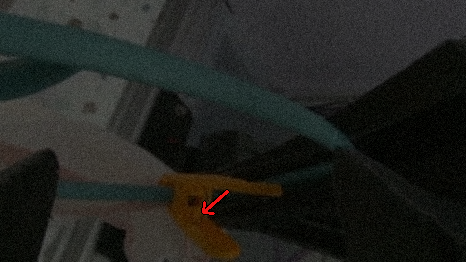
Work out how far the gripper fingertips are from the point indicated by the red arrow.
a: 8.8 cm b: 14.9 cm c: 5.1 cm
c
